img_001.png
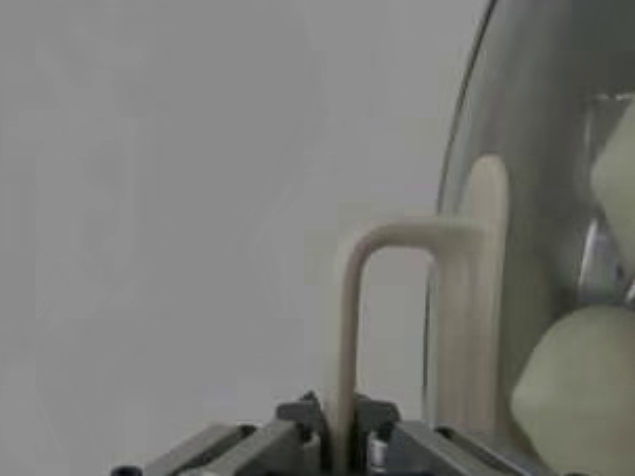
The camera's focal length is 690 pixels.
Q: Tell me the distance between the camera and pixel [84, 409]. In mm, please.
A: 499
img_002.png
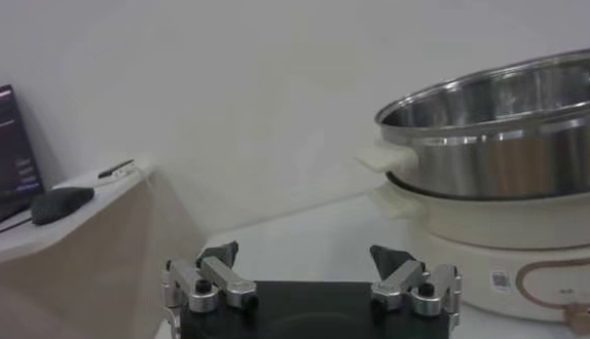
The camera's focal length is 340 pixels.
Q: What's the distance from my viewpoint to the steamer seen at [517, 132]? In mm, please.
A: 279
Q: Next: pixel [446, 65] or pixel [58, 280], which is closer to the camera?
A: pixel [446, 65]
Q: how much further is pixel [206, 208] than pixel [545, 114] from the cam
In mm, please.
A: 518
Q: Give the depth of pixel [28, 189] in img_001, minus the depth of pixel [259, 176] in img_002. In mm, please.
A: -274
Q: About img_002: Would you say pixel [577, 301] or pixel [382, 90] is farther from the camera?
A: pixel [382, 90]
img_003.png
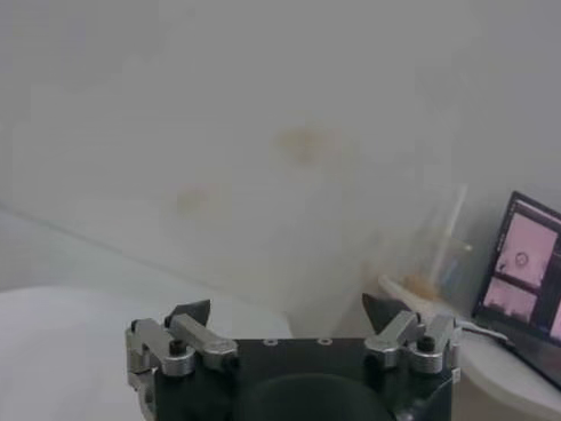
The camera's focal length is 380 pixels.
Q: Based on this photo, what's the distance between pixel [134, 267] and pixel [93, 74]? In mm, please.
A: 340
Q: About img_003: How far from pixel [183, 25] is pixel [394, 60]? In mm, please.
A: 372
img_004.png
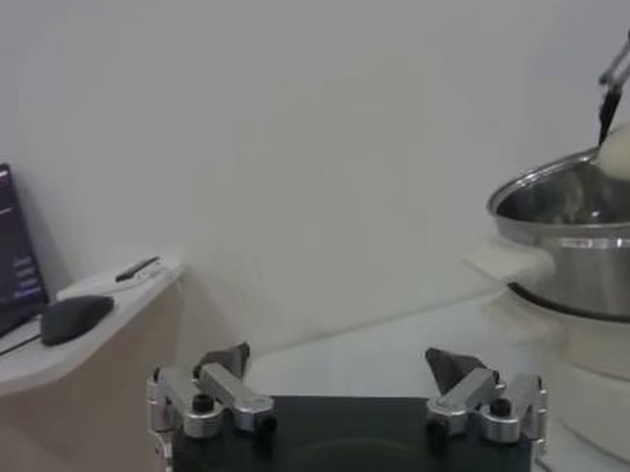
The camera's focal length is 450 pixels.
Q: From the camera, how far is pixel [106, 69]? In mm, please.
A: 728
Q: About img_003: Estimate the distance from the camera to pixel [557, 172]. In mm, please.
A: 761
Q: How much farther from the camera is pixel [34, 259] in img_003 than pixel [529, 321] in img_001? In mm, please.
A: 237
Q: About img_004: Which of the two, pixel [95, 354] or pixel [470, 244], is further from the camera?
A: pixel [95, 354]
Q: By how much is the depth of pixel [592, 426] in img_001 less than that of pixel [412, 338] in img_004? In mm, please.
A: 433
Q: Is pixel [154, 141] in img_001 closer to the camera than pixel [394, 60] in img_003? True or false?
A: True
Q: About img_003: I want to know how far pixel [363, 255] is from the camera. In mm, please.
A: 751
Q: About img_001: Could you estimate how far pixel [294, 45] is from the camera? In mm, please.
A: 483
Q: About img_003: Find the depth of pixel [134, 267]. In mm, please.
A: 657
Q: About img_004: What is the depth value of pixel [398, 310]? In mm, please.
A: 761
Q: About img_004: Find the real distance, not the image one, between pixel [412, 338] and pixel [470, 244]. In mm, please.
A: 181
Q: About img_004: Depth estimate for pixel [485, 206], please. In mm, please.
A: 710
